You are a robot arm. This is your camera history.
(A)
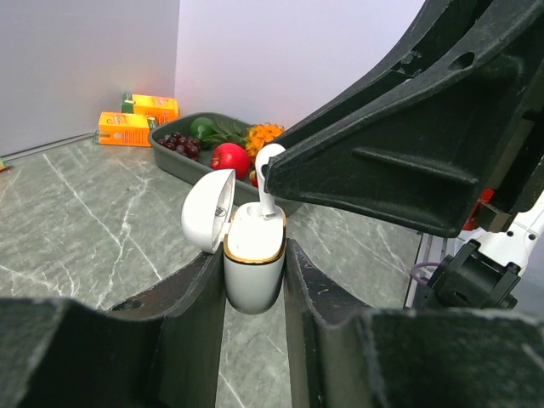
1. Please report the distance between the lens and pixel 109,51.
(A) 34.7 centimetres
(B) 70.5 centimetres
B
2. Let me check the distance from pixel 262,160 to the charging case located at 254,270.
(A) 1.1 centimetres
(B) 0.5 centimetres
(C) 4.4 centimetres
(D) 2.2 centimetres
C
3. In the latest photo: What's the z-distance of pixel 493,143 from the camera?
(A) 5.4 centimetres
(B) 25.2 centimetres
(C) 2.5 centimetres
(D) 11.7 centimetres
D
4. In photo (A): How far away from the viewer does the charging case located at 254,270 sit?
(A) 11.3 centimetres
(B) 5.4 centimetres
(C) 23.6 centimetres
A
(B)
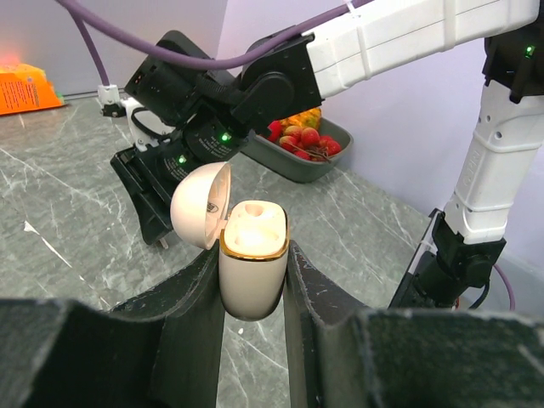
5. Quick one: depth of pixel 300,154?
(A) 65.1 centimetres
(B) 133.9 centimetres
A
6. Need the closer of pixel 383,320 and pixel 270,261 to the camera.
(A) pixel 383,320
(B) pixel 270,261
A
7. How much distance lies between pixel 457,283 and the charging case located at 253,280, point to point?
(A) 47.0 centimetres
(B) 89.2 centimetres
A
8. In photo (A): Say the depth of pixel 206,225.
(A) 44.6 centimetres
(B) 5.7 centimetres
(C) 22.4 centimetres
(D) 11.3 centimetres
D
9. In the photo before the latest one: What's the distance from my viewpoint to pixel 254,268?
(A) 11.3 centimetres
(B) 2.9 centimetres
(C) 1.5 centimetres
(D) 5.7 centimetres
A
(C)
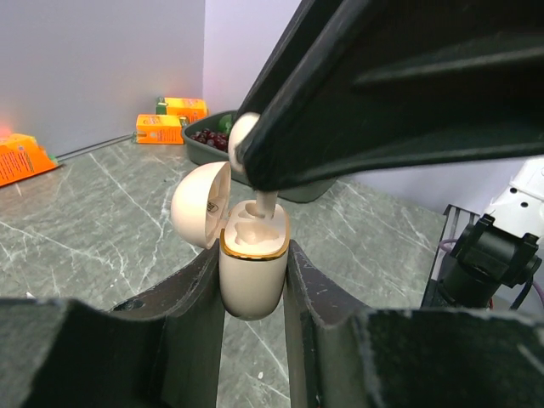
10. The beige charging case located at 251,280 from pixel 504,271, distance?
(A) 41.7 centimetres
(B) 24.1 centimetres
A
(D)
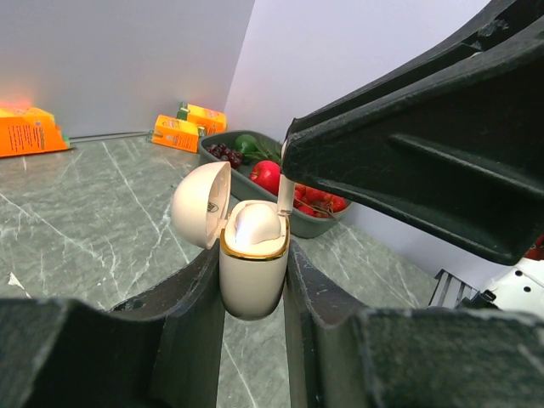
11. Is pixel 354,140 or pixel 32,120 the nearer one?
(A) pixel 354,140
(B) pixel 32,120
A
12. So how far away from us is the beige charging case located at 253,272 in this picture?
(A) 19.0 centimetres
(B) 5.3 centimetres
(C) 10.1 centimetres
C
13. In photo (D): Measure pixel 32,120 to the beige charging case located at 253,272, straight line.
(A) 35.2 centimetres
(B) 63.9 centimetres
B
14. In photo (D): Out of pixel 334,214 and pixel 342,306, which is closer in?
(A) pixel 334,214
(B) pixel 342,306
B
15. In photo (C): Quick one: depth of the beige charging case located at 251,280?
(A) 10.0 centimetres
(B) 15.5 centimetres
A
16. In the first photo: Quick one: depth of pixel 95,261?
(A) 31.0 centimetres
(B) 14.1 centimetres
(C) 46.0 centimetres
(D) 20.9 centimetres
C
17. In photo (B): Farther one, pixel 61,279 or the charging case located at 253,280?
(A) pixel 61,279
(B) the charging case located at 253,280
A
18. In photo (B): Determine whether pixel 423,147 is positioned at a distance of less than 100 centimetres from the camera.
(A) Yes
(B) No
A
